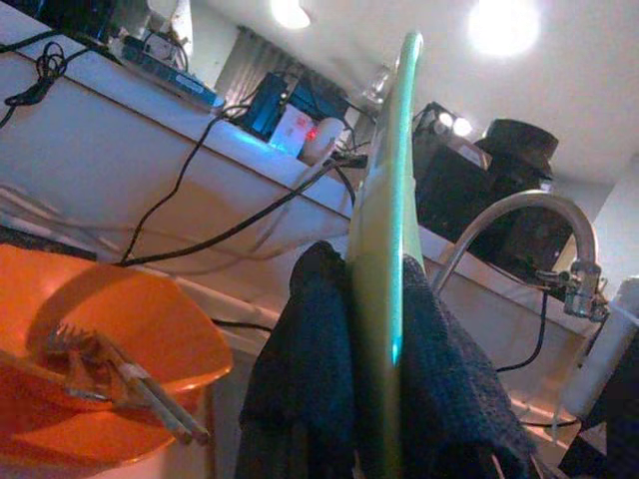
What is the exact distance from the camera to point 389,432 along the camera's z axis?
0.06 meters

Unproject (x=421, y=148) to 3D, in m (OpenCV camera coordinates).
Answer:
(0.181, -0.166, 0.740)

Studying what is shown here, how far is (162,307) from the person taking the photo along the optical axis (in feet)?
1.31

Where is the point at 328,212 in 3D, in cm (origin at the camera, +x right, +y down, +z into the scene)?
(0.9, -3.7, 54.3)

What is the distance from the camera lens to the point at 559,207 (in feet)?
1.48

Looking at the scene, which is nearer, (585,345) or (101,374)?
(101,374)

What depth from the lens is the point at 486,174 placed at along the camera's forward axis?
71.5 cm

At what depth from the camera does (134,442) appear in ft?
0.92

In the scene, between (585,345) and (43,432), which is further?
(585,345)

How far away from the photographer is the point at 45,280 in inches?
13.70

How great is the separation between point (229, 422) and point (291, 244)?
244 mm

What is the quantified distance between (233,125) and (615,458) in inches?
27.01

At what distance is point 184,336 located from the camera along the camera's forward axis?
381 millimetres

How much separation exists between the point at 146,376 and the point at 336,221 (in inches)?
13.21

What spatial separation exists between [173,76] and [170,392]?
308 millimetres

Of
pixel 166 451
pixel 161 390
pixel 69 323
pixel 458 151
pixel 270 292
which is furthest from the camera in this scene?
pixel 458 151

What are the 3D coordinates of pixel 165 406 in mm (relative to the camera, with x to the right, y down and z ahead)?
(-89, 95, 231)

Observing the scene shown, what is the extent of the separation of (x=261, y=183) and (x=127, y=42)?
19.9 centimetres

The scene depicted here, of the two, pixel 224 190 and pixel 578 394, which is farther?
pixel 578 394

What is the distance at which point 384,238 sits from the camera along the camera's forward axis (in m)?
0.07

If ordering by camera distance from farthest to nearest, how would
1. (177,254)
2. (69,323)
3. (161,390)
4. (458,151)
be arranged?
1. (458,151)
2. (177,254)
3. (69,323)
4. (161,390)

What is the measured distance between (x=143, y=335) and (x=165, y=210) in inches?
6.24

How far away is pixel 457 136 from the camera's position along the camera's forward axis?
28.15 inches
